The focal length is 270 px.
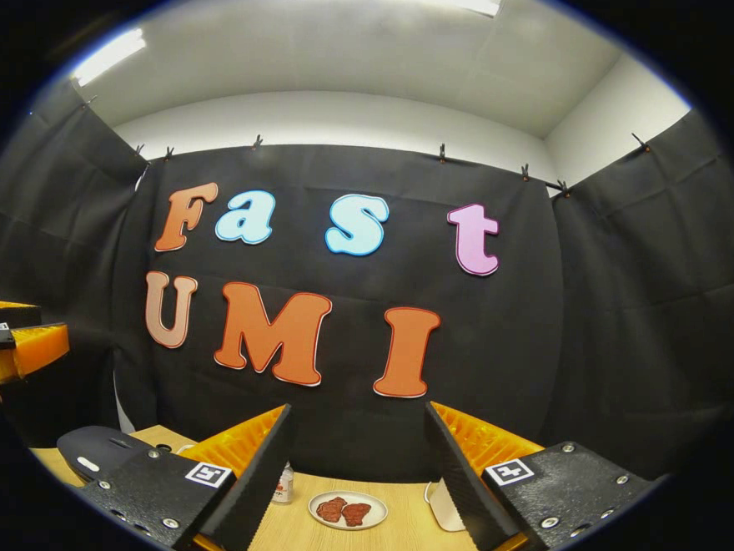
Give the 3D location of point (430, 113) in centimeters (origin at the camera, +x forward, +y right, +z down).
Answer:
(215.6, 64.1, -182.7)

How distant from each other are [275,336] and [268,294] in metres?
0.145

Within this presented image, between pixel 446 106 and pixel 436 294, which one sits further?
pixel 446 106

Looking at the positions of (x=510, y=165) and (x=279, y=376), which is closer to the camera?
(x=279, y=376)

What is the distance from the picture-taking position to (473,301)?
2.516 feet

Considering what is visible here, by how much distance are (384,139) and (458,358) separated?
1984 millimetres

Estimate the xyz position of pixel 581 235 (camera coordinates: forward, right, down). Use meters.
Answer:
(0.813, 0.862, -0.197)

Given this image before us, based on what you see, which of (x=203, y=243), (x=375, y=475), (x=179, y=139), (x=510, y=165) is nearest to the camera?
(x=375, y=475)

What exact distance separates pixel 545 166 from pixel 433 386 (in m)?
2.763

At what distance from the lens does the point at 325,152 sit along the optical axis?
93.4 cm

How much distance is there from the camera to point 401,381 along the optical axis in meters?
0.689

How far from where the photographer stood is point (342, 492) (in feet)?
1.699

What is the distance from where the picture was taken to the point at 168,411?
65.7 cm

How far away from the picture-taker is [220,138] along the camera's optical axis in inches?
64.31

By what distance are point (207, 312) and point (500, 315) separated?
0.929 m

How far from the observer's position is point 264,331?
728 millimetres

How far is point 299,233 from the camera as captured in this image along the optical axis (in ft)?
2.684

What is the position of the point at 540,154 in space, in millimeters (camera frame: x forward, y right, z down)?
(2188, 1894, -1521)

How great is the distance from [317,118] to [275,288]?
1.873 m

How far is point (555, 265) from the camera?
0.835 meters

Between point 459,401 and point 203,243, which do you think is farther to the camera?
point 203,243

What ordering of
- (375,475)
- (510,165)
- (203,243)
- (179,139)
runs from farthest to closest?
1. (510,165)
2. (179,139)
3. (203,243)
4. (375,475)

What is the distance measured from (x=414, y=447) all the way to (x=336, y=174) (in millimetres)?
1041
